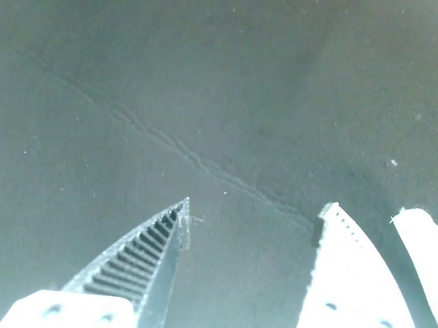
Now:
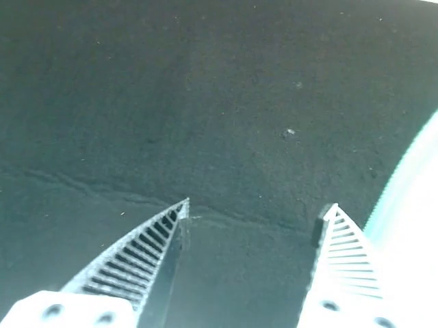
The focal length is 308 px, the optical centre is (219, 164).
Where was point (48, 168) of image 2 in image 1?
[169, 131]
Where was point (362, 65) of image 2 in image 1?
out of view
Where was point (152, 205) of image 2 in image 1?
[250, 193]
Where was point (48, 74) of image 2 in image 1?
[181, 33]
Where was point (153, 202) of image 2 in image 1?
[252, 191]
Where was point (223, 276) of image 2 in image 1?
[295, 271]
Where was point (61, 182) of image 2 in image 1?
[179, 148]
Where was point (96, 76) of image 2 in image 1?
[225, 48]
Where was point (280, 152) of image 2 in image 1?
[377, 180]
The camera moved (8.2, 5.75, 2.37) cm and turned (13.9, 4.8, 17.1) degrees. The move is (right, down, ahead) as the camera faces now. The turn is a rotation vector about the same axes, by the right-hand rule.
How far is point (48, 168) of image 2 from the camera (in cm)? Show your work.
Same point in image 1: (169, 131)
Lens distortion: small
With the camera's turn undone = (169, 131) rotated by (-13.9, -4.8, -17.1) degrees = (145, 226)
Parallax in x = 145 - 48 = 97 px
Pixels from centre = 145 - 219 = -74 px
Depth = (focal length × move right - pixels from centre × move ahead) / parallax = (308 × 8.2 - (-74) × 2.37) / 97 = (2525.6 - (-175.38)) / 97 = 2700.98 / 97 = 27.8 cm
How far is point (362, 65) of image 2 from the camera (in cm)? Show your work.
Same point in image 1: out of view, so can't triangulate
Estimated depth ≈ 32.6 cm
